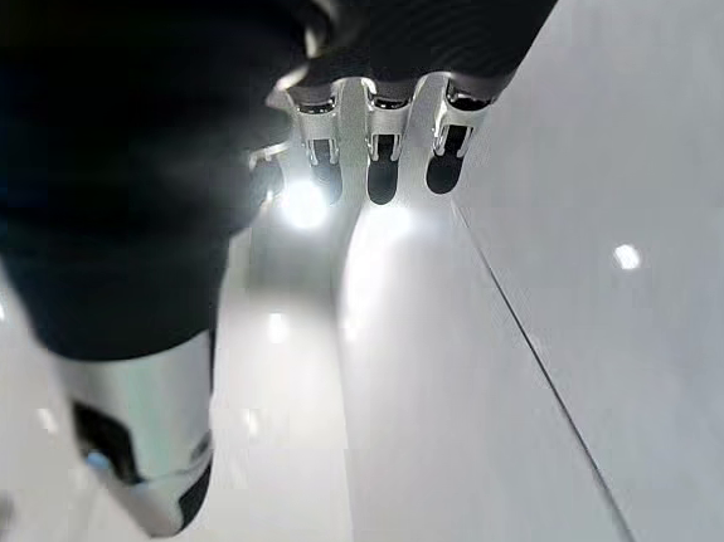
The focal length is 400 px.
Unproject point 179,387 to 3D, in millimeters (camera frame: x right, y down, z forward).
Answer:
(-34, 21, 71)

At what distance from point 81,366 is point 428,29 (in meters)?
0.086

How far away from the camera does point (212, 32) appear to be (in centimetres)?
4.6

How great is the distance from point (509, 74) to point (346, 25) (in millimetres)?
46

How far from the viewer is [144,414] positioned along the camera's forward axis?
0.070m

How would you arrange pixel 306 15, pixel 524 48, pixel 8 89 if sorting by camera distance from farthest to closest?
1. pixel 524 48
2. pixel 306 15
3. pixel 8 89

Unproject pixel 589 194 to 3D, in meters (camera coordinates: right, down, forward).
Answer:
(0.237, -0.080, 0.426)

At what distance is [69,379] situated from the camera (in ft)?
0.215

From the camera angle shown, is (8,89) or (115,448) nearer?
(8,89)

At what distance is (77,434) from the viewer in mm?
75

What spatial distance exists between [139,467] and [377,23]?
0.314ft

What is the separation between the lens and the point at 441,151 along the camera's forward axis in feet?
0.514

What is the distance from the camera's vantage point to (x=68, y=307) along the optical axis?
5.5 cm

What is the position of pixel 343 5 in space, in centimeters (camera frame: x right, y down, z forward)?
(-0.3, -4.3, 6.6)

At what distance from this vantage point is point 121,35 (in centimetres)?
4.1

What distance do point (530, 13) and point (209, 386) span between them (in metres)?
0.096

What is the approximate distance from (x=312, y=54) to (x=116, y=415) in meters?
0.073

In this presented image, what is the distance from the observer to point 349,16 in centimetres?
6.9

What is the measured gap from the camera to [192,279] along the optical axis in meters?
0.059

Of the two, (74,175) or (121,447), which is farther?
(121,447)

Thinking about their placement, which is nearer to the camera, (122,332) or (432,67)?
(122,332)

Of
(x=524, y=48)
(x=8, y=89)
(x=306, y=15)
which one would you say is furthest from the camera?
(x=524, y=48)

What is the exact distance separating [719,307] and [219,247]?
0.363 m
